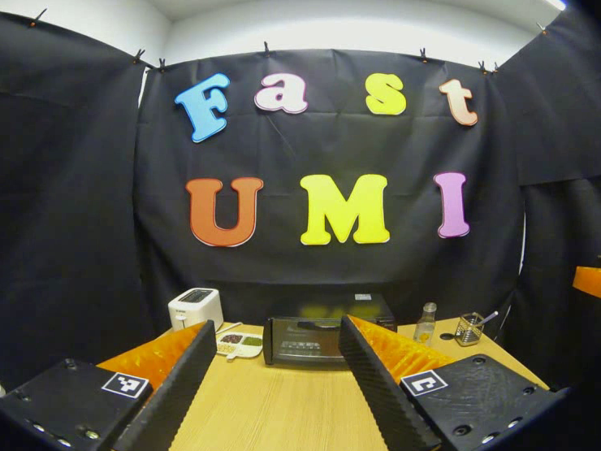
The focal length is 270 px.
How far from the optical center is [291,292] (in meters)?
0.914

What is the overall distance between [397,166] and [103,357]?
4.629ft

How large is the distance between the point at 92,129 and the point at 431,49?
63.31 inches

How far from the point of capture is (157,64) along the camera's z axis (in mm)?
995

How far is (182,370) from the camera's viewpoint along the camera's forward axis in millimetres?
85

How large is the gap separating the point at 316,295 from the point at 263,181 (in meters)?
0.510

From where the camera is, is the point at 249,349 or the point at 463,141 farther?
the point at 463,141

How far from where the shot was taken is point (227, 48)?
39.31 inches

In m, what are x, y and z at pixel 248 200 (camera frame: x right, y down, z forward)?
(-0.191, -0.106, 0.946)

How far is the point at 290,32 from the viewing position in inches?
37.92

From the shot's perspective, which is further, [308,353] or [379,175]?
[379,175]

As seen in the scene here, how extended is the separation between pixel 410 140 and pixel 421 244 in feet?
1.504

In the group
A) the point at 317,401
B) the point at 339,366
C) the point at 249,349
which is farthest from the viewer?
the point at 249,349

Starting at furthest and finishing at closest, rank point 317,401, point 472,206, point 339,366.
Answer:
1. point 472,206
2. point 339,366
3. point 317,401

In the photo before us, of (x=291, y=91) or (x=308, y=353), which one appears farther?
(x=291, y=91)

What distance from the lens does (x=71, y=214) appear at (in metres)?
0.613

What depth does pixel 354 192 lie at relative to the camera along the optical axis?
37.22 inches

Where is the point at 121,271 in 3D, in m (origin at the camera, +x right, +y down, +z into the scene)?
(-0.662, 0.206, 0.790)

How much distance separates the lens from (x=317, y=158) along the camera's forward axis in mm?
953

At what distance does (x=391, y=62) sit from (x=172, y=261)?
4.447 feet

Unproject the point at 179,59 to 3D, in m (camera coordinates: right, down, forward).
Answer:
(-0.644, -1.017, 1.019)

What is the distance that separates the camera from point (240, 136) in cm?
95.9

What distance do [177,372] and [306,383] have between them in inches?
22.99
